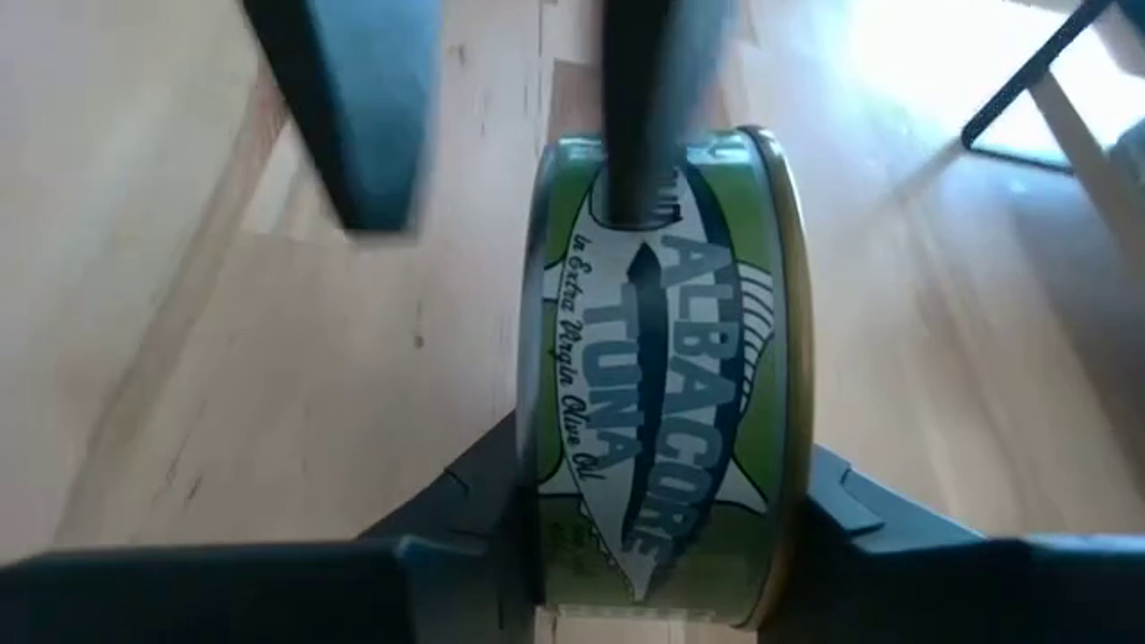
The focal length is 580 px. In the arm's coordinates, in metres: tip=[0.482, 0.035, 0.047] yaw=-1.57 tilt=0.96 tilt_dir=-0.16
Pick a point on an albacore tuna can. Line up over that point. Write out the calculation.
Albacore tuna can: pixel (666, 403)
Where the gripper would land: (641, 422)
Offset right in the image ~ -0.009 m, after correcting for the viewing angle (in raw pixels, the point is right of the landing spot)
Offset up in the image ~ -0.014 m, after correcting for the viewing angle (in raw pixels, the point is above the landing spot)
Image right, in the arm's axes = (cos(yaw), sin(yaw)) = (cos(-1.57), sin(-1.57)) = (0.001, -1.000)
Image up, in the arm's axes = (-sin(yaw), cos(yaw)) = (1.000, 0.001)
Move = offset right * image right + offset up * image up = -0.009 * (0.001, -1.000) + (-0.014) * (1.000, 0.001) = (-0.014, 0.009) m
New position = tip + move = (0.482, 0.035) + (-0.014, 0.009) = (0.468, 0.044) m
Length of the move = sqrt((-0.014)**2 + 0.009**2) = 0.017 m
Lined up before moving (within 0.02 m)? 0.017 < 0.02, so yes
